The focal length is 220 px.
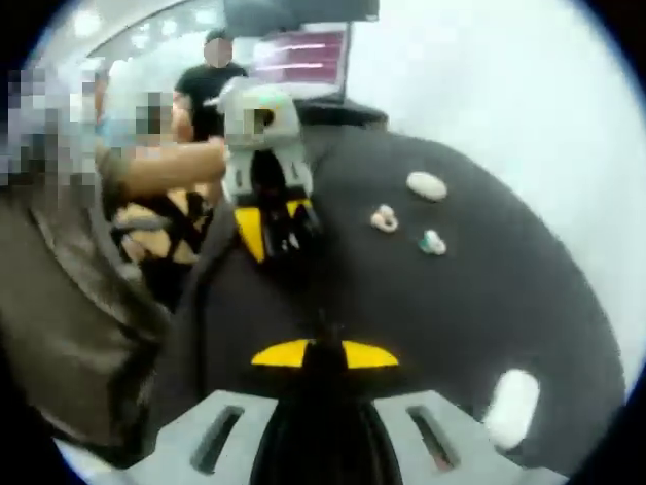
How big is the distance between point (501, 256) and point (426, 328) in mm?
173

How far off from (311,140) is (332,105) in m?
0.905

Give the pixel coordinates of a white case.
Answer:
(511, 408)

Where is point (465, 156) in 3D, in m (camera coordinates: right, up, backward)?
(0.509, 0.310, -0.611)

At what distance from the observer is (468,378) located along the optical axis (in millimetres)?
106

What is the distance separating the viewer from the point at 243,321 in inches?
5.30

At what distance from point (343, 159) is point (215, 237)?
0.282 metres

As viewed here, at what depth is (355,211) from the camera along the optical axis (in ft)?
0.814

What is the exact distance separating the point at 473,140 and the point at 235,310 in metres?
0.828

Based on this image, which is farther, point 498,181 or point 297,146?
point 498,181

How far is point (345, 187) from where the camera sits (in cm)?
29.3

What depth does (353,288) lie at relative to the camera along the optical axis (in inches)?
6.49

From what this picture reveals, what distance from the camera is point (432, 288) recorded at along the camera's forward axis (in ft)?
0.555

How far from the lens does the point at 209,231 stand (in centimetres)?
20.4

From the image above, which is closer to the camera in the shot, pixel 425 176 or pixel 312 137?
pixel 425 176

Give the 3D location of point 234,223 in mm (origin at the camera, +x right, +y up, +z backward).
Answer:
(-94, 19, -215)

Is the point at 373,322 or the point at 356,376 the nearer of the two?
the point at 356,376

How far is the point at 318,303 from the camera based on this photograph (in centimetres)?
15.3
